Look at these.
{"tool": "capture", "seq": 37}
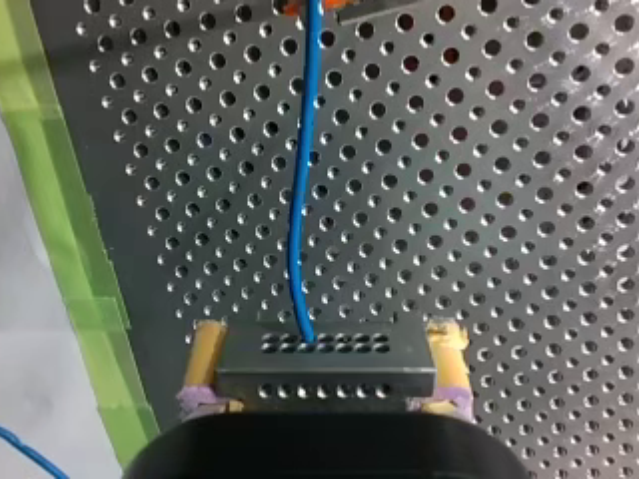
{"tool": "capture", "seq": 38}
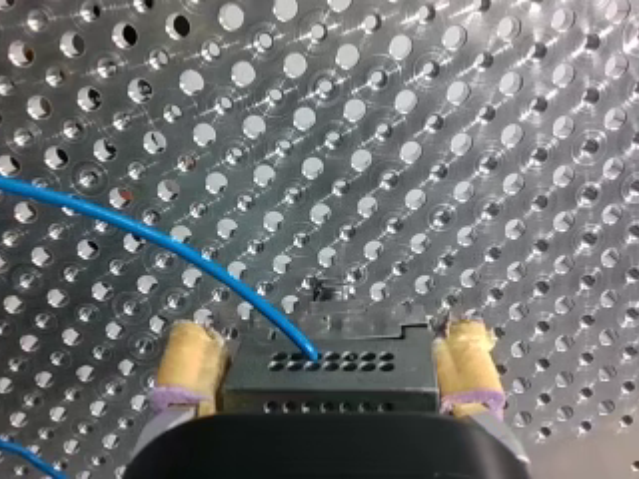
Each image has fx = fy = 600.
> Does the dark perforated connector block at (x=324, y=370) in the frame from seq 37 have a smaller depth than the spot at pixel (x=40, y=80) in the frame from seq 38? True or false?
True
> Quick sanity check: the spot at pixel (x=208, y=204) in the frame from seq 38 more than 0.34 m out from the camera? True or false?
False
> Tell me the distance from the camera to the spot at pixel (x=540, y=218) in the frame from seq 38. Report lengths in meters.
Approx. 0.247 m
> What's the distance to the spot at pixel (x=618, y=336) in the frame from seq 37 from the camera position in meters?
Approx. 0.351 m
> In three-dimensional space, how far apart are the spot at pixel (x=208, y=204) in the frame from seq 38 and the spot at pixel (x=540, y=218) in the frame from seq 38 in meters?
Approx. 0.135 m
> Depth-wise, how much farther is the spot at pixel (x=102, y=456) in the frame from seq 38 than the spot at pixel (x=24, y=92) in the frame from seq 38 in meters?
Approx. 0.060 m
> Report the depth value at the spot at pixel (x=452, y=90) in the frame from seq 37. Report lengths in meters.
Approx. 0.316 m
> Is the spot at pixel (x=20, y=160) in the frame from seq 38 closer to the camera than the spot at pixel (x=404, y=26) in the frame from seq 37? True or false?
True
